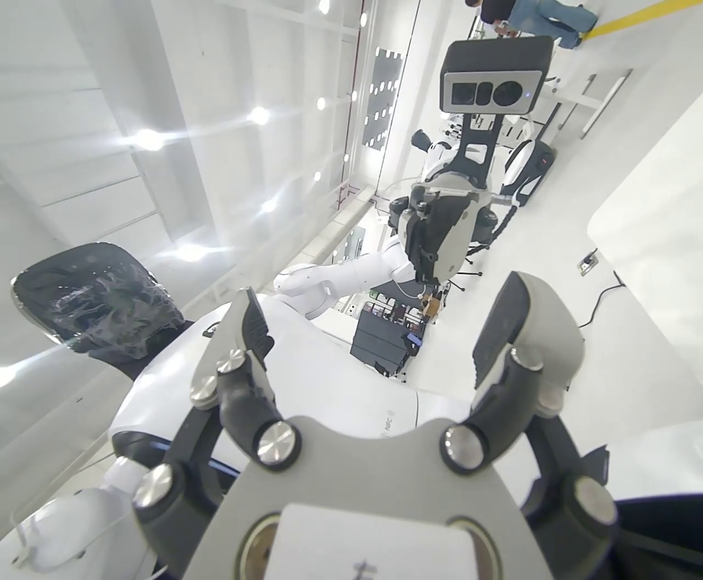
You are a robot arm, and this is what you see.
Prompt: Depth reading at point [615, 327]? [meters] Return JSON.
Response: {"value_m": 1.16}

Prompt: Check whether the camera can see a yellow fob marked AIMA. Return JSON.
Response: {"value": false}

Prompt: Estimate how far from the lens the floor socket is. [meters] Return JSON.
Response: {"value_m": 1.48}

